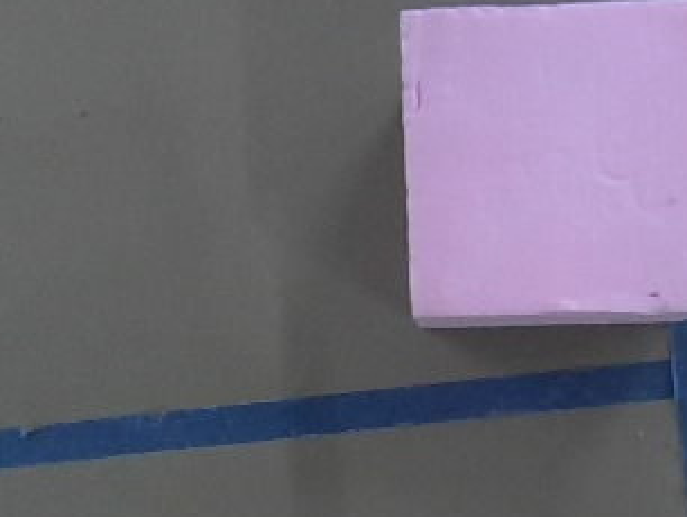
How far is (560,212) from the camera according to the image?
19.9cm

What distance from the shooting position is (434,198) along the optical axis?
202mm

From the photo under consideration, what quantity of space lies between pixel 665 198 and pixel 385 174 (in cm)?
8.4

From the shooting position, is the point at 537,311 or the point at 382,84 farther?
the point at 382,84

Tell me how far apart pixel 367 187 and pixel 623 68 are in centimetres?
8.0

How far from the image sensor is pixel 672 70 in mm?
200

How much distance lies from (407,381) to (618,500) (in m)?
0.060

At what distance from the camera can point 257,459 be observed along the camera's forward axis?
0.258m

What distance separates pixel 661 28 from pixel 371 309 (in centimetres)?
9.8

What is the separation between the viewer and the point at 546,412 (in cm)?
25.3

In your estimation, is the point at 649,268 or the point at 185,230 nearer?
the point at 649,268

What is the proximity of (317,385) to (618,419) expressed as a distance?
0.075 m

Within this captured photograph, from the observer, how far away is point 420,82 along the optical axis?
205 mm

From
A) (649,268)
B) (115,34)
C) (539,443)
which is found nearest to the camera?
(649,268)

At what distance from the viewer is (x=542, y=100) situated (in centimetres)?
20.2

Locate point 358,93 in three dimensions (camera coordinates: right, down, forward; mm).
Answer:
(4, -41, 265)

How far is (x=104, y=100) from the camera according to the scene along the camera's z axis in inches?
10.68

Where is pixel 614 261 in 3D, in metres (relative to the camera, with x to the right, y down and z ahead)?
(0.052, 0.001, 0.197)

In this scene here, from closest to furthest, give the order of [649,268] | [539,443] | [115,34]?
[649,268]
[539,443]
[115,34]

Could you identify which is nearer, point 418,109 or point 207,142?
point 418,109

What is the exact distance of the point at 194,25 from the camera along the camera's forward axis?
271mm

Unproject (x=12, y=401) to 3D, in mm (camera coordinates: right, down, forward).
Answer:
(-82, 36, 266)

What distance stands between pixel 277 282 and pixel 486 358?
0.182 ft
